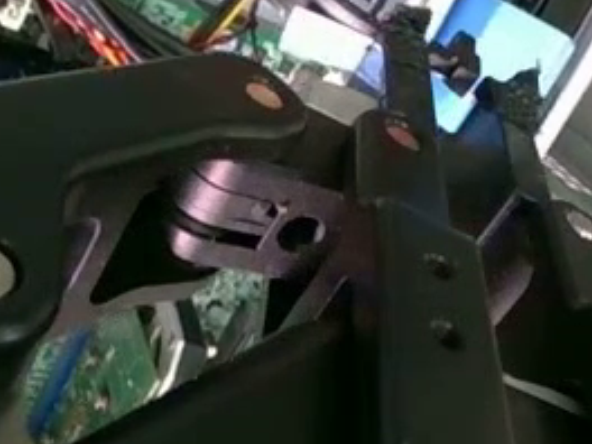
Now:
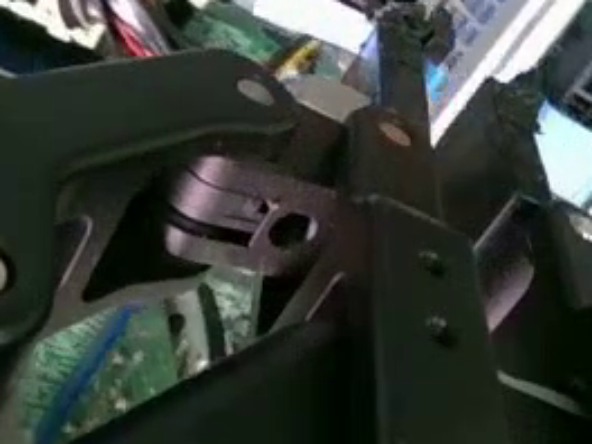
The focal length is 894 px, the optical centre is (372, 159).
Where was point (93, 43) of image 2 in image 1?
[20, 23]
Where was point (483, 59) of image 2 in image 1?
out of view
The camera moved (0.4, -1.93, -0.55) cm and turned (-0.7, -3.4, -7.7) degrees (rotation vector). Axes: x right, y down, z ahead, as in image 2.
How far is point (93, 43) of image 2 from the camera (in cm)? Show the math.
In image 1: (20, 23)
Lens distortion: small
Without the rotation = (20, 23) rotated by (0.7, 3.4, 7.7) degrees = (101, -27)
Shift in y = -27 - 43 = -70 px
Pixels from centre = -27 - 159 = -186 px
Depth = (focal length × move down - pixels from centre × move ahead) / shift = (894 × (-1.93) - (-186) × (-0.55)) / (-70) = (-1725.42 - 102.3) / (-70) = -1827.72 / (-70) = 26.1 cm
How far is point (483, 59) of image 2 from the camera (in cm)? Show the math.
In image 1: out of view, so can't triangulate
Depth ≈ 19.7 cm
